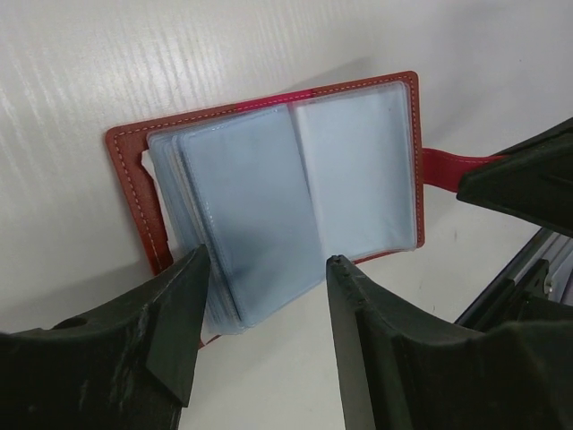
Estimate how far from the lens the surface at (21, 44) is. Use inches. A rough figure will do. roughly 4 inches
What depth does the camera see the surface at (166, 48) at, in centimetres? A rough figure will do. roughly 14 centimetres
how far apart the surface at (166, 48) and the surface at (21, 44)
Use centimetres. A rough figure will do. roughly 5 centimetres
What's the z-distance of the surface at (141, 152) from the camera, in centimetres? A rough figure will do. roughly 14 centimetres
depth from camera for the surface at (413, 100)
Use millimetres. roughly 188 millimetres
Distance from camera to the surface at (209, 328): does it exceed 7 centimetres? yes
